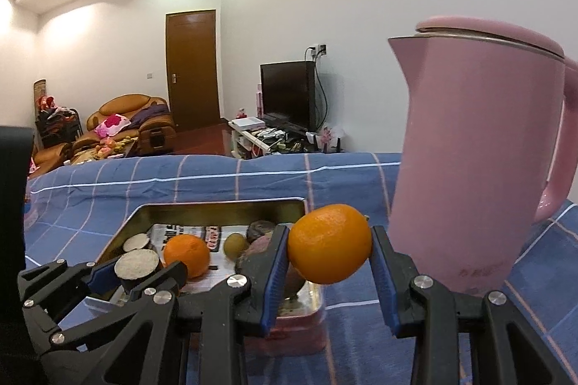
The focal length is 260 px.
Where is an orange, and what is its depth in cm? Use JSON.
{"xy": [330, 243], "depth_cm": 10.0}
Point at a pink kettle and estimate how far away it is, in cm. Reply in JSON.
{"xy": [482, 155], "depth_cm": 13.3}
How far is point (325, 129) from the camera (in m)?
1.54
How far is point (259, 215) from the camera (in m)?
0.27
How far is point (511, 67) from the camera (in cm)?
10.6
